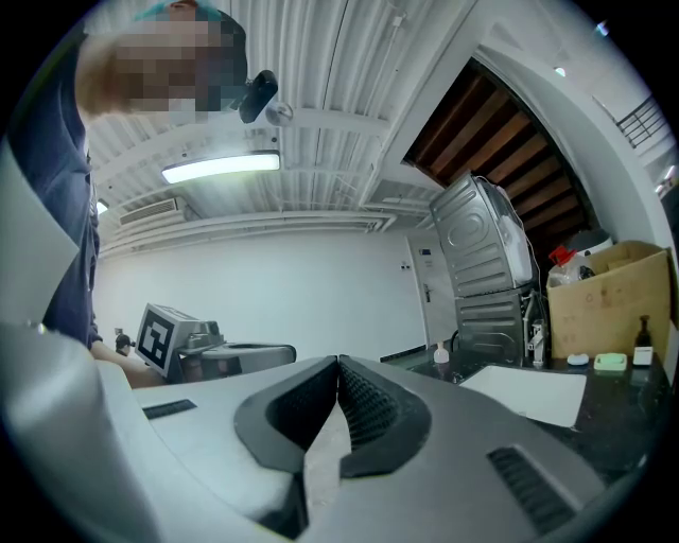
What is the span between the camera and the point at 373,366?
94mm

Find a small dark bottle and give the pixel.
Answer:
(642, 344)

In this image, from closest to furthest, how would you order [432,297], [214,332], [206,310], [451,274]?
[214,332] → [451,274] → [206,310] → [432,297]

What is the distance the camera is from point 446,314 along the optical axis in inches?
106.46

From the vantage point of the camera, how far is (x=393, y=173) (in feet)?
5.488

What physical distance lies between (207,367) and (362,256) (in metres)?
2.593

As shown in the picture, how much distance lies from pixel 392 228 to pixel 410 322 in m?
1.749

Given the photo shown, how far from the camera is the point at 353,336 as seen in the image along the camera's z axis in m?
2.318

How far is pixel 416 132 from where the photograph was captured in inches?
44.47

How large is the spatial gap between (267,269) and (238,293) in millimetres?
575

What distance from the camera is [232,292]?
7.028 feet

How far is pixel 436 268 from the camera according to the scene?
2886mm

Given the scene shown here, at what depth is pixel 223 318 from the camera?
2027 millimetres

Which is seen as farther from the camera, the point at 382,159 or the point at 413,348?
the point at 413,348

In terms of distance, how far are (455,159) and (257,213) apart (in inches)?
100.37

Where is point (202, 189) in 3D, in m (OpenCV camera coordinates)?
(-1.769, -1.084, 1.546)

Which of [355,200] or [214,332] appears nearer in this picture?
[214,332]

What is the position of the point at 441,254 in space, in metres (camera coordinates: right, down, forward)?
(2.152, -0.402, 3.011)
